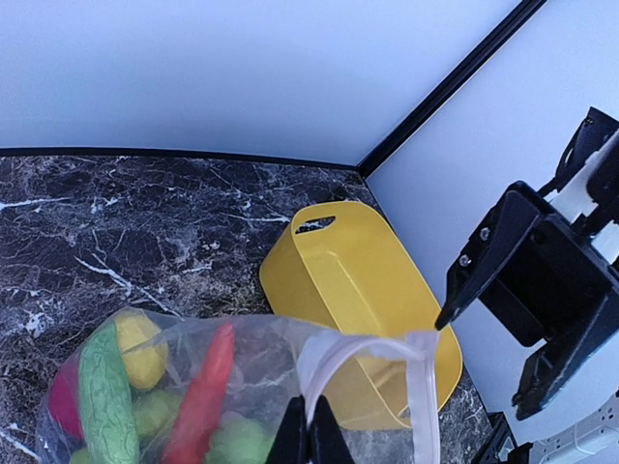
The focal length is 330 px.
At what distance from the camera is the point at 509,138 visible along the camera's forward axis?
1.982 feet

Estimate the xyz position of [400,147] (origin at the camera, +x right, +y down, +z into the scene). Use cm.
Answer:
(25.6, -22.1, 80.9)

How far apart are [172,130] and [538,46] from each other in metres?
0.768

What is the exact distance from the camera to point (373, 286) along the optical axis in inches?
21.54

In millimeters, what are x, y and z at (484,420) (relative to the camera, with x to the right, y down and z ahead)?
(396, 404, 564)

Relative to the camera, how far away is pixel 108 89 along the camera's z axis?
14.68 inches

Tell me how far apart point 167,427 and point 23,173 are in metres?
0.375

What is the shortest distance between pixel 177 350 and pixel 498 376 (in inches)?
28.19

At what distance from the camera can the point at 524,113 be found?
0.569 meters

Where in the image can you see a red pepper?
[204,391]

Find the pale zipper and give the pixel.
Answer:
[369,342]

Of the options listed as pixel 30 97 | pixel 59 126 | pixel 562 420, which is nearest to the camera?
pixel 30 97

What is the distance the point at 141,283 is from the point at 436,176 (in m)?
0.670

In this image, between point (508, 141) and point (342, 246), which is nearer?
point (342, 246)

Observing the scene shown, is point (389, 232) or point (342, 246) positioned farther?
point (342, 246)

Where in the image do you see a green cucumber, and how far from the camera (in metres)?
(104, 396), 0.192 metres

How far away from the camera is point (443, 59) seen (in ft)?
1.991

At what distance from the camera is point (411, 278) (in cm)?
50.2

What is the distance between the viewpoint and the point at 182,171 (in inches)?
19.57

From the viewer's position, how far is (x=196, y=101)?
472 millimetres
